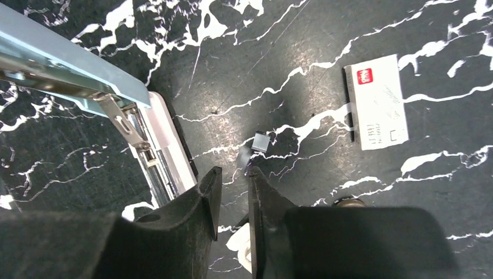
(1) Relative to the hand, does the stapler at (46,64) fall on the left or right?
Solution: left
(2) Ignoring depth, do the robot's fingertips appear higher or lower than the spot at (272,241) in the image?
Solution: higher
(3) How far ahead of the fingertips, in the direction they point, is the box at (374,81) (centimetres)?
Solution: approx. 4.0 cm
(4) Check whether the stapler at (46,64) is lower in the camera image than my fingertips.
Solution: no
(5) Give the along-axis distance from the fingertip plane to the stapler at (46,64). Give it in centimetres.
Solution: approx. 1.7 cm
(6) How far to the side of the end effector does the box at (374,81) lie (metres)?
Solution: right: 0.084 m
